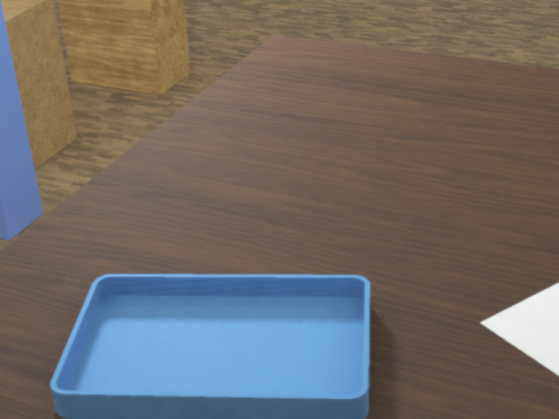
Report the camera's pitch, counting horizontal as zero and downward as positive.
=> roughly 30°
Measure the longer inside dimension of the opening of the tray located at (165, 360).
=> roughly 18.0 cm
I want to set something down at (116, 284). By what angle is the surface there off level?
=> roughly 90°
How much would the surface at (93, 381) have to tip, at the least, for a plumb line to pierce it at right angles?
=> roughly 0°
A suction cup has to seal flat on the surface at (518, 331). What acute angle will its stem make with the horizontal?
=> roughly 90°
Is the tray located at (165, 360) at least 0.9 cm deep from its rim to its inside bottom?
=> yep
